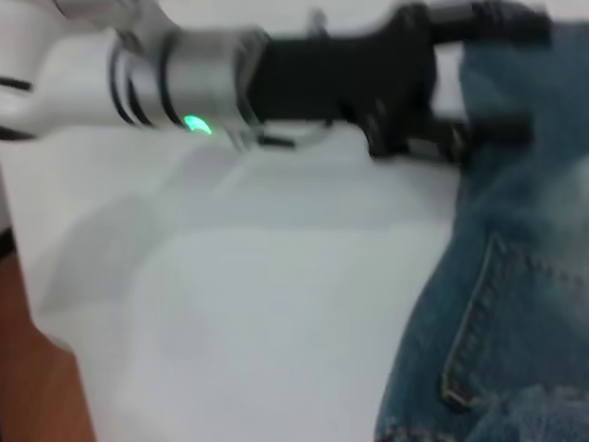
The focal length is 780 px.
Estimate depth: the spot at (314, 116). Report lengths in centimeters. Answer in JSON. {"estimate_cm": 44.0}
Who's farther from the camera here, the spot at (310, 411) or the spot at (271, 159)? Answer in JSON. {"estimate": "spot at (271, 159)"}
what is distance of the spot at (323, 398) to the camera
Report lengths in centimeters. Answer in JSON. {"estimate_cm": 43.7}
Please report the distance between the lens and the spot at (384, 334). Report lengths in centimeters. Answer in JSON. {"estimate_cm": 44.9}
As seen in the photo, which lies farther from the camera: the spot at (228, 165) or the spot at (377, 48)? Answer in JSON. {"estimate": "spot at (228, 165)"}
